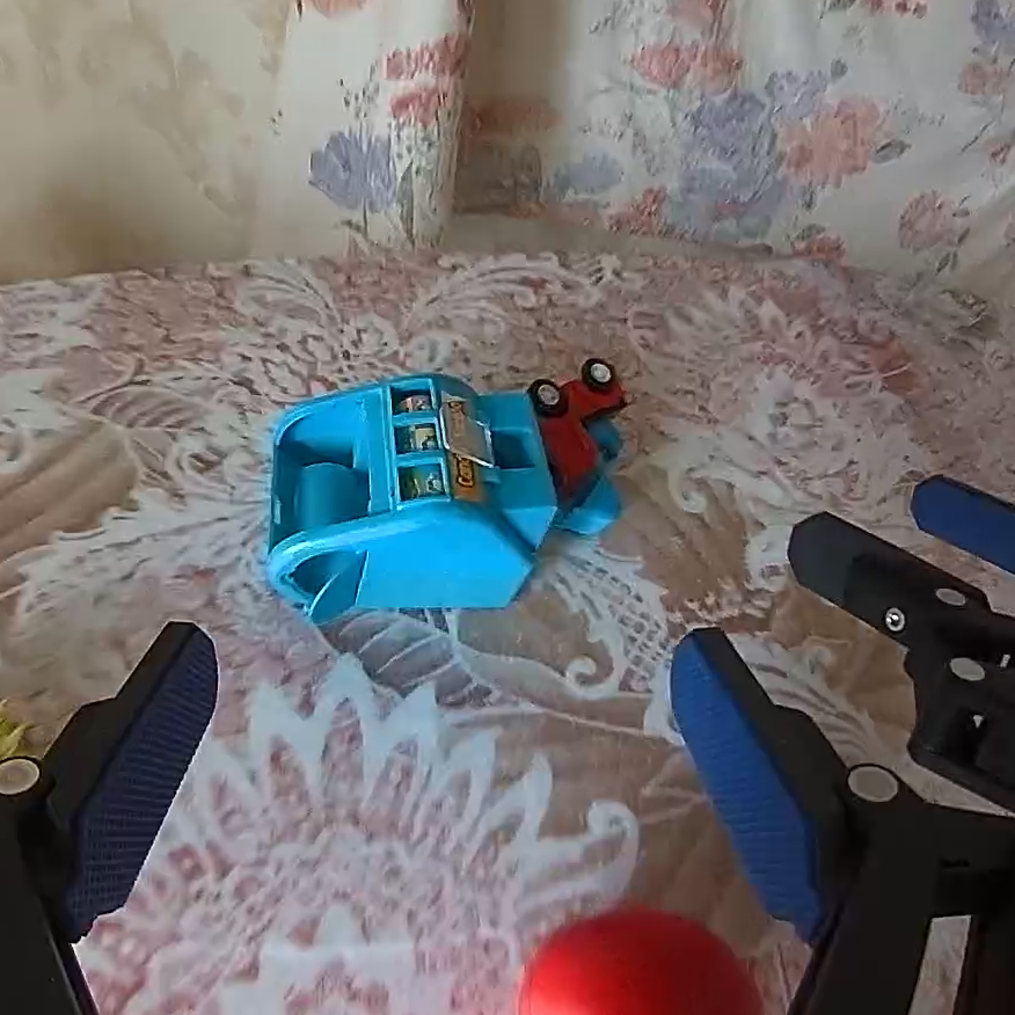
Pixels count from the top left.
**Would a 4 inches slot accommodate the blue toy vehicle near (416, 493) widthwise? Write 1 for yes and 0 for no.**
1

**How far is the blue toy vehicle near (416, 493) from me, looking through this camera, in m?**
0.18 metres from the camera.

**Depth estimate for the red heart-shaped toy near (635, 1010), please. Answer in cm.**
11 centimetres, roughly.

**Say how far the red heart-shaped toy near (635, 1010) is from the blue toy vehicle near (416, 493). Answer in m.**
Close to 0.13 metres.

